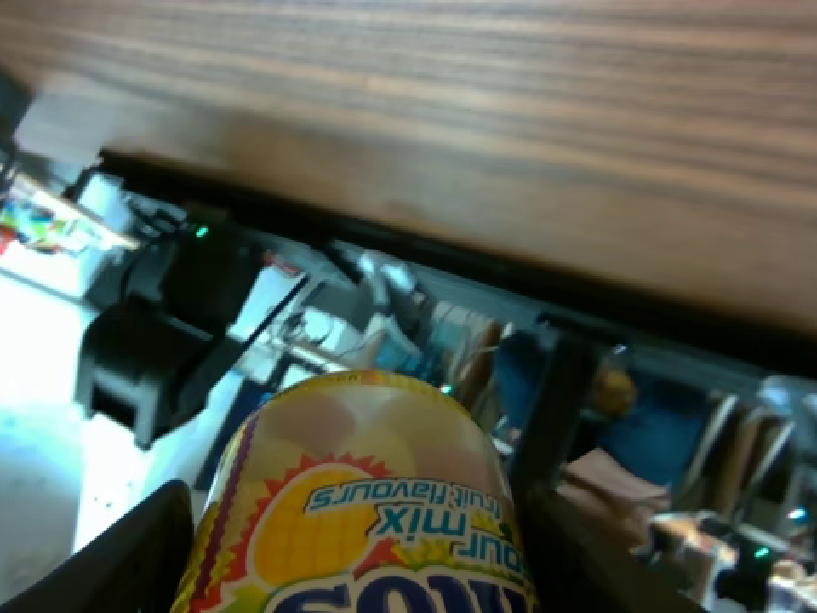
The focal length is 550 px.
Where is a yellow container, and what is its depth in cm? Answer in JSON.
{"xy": [356, 521], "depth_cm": 7.2}
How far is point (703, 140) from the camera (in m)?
0.14
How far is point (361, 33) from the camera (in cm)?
16.4
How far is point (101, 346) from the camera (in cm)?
33.4
